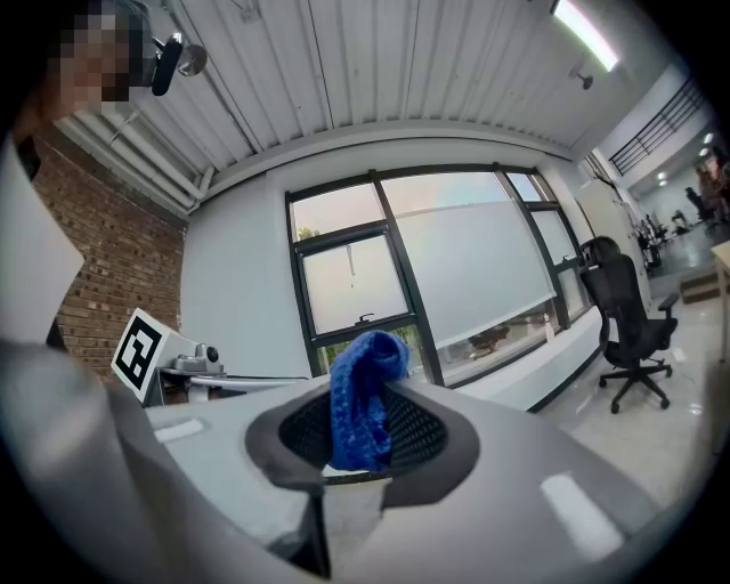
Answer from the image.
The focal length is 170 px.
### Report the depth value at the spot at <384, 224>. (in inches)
approximately 57.5 in

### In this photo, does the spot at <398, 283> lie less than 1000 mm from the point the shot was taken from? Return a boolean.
false

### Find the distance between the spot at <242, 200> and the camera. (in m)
approximately 1.242 m

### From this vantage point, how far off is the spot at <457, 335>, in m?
approximately 1.342 m

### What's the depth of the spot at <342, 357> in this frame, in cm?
approximately 8.9 cm

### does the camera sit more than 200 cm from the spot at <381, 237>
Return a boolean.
false

